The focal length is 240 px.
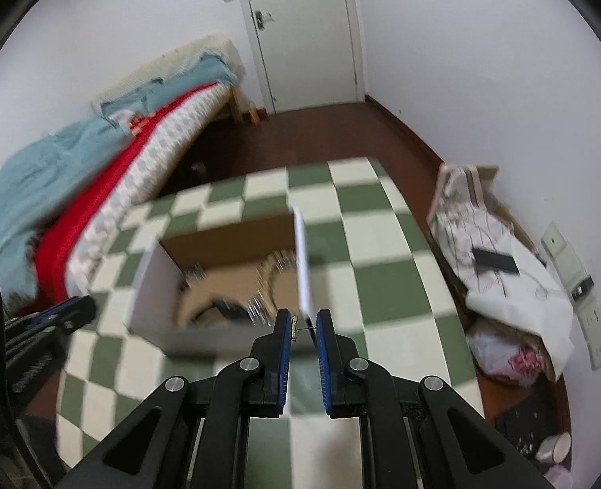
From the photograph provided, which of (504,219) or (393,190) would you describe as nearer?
(393,190)

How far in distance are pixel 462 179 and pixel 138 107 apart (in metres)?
2.227

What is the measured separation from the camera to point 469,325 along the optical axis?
579mm

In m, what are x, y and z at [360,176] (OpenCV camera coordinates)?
(0.100, -0.115, 0.391)

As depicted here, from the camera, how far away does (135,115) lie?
1457 millimetres

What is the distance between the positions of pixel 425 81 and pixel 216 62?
1.532 meters

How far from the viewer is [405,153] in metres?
1.267

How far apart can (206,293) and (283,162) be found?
1.206 meters

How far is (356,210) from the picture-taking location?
1.100 feet

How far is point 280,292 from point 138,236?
31.8cm

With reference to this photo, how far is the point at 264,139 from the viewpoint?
1641mm

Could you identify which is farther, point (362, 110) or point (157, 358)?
point (362, 110)

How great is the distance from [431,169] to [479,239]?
2.417ft

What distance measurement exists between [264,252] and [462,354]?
246 millimetres

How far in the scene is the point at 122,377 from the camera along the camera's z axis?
0.209 metres

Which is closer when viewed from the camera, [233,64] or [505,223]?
[505,223]

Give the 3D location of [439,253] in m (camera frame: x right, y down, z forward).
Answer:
(0.421, 0.024, 0.658)

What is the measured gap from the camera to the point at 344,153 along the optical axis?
1.329 meters

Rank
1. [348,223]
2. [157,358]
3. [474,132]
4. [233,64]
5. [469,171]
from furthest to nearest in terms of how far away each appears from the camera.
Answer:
[233,64]
[474,132]
[469,171]
[348,223]
[157,358]

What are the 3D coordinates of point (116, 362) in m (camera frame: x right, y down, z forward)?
(-0.243, 0.151, 0.224)

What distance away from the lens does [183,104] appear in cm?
111.4

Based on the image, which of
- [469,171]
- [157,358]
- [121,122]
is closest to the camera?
[157,358]

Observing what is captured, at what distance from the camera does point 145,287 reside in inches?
8.75
